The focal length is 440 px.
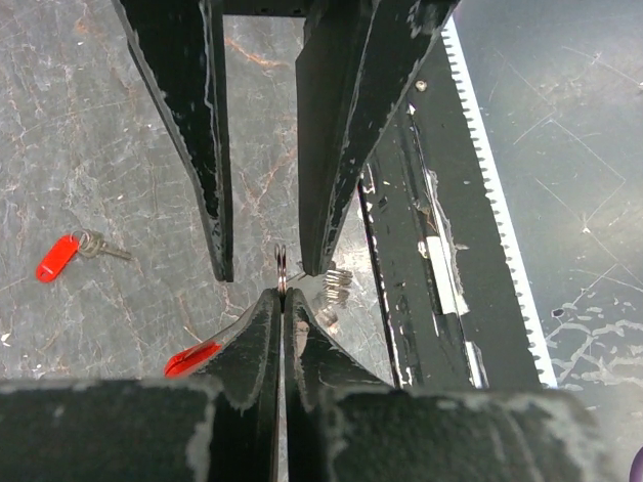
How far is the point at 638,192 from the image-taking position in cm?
42.6

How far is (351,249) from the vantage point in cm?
40.3

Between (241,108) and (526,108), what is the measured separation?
0.281 m

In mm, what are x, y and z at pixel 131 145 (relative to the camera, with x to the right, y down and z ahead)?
(-187, -94, 423)

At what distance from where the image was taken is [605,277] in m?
0.402

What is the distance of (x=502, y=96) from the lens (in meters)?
0.452

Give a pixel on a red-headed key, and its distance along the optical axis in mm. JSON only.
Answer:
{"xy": [57, 257], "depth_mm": 384}

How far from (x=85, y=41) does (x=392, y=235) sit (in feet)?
1.260

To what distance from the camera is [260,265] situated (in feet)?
1.294

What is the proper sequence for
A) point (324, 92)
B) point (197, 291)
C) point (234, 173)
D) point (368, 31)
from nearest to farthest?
point (368, 31) → point (324, 92) → point (197, 291) → point (234, 173)

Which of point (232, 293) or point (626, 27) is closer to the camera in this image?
point (232, 293)

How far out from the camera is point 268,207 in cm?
41.0

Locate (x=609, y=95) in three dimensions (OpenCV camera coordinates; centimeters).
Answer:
(28.3, -14.3, 45.6)

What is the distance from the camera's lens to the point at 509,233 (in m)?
0.411

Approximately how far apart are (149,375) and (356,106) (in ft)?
1.108

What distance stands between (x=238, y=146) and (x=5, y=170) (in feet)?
0.756

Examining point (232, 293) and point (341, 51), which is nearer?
point (341, 51)

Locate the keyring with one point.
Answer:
(281, 267)

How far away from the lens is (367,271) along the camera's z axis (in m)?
0.397
